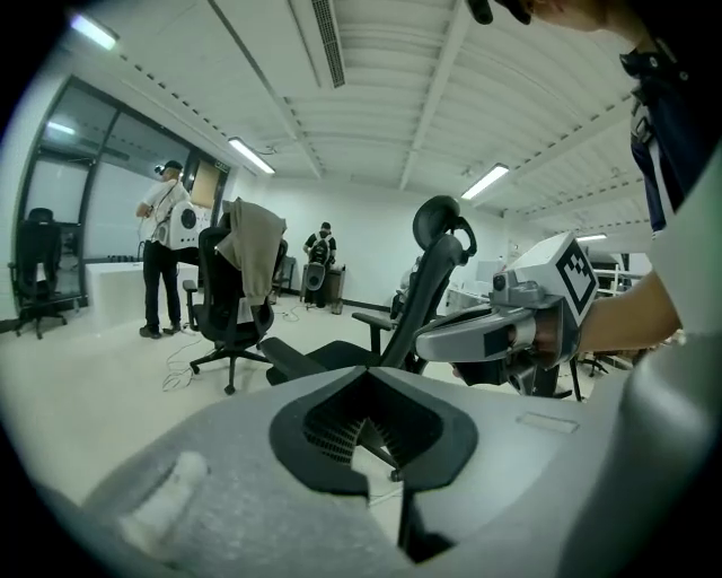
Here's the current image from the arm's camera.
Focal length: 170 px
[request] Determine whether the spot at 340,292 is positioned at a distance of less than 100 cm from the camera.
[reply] No.
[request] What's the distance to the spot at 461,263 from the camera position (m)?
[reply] 0.426 m.
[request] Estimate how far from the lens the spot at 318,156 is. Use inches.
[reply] 106.1 in.
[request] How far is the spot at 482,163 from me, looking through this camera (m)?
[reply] 1.975 m.
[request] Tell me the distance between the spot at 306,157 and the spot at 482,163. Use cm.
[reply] 291.2 cm.
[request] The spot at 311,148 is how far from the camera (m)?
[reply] 2.455 m.
